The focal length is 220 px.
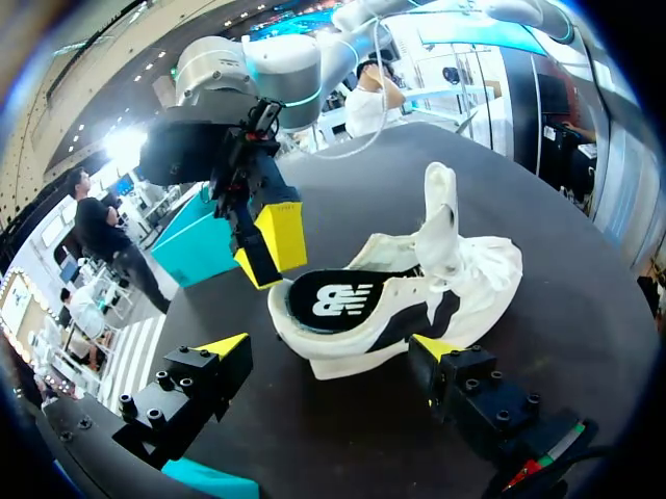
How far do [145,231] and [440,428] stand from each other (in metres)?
6.445

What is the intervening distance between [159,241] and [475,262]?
2.102ft

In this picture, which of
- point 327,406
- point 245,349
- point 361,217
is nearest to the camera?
point 245,349

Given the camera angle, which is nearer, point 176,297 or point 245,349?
point 245,349

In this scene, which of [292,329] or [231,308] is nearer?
[292,329]

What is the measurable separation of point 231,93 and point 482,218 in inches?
15.43

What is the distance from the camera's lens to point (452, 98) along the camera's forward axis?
270.6cm

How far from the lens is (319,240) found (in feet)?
1.374

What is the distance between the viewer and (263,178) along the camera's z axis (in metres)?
0.129

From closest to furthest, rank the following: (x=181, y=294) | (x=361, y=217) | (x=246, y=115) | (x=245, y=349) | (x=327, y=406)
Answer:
(x=245, y=349)
(x=246, y=115)
(x=327, y=406)
(x=361, y=217)
(x=181, y=294)

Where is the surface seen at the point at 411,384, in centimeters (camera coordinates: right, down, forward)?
(8.3, 13.4, 18.8)

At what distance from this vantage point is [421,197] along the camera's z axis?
40.8cm

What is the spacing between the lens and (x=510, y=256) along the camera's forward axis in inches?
7.14

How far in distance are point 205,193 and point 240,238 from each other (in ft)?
2.258

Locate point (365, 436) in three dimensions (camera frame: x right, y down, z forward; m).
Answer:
(0.035, 0.182, 0.163)

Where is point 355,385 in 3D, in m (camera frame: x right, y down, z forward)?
(0.027, 0.143, 0.210)

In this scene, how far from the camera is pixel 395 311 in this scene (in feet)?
0.540

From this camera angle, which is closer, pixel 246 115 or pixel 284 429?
pixel 246 115

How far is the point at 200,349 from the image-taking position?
0.073 meters

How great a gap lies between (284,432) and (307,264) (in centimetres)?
27.2

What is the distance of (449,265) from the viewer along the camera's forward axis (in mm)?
158

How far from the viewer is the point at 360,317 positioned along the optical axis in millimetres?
197

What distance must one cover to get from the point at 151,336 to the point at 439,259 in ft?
9.012
